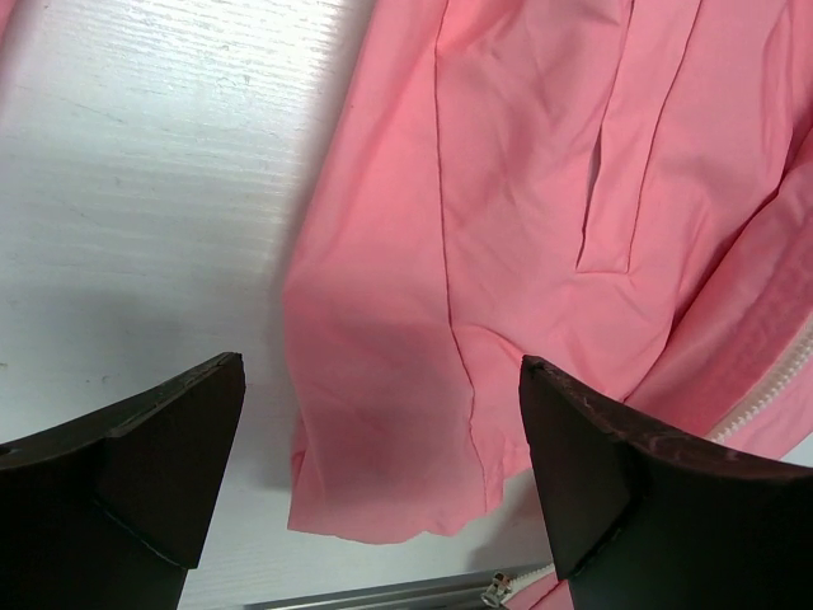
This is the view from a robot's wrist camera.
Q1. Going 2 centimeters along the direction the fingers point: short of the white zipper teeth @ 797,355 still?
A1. yes

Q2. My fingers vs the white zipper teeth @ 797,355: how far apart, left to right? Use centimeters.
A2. 17.6 centimeters right, roughly.

